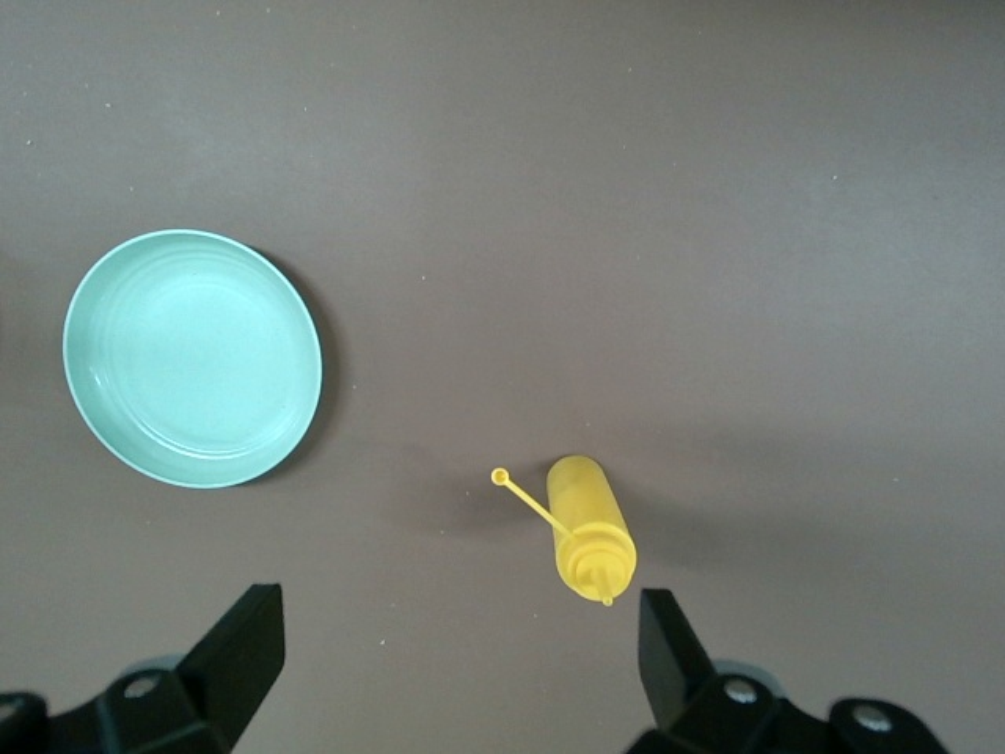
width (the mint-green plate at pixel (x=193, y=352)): 19.8 cm
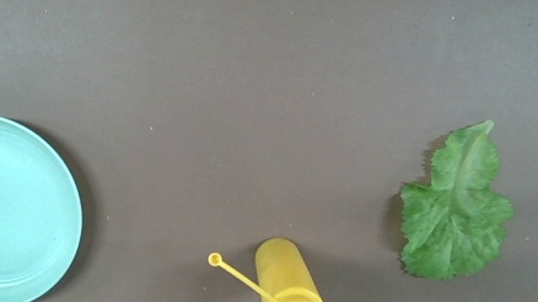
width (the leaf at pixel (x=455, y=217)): 9.0 cm
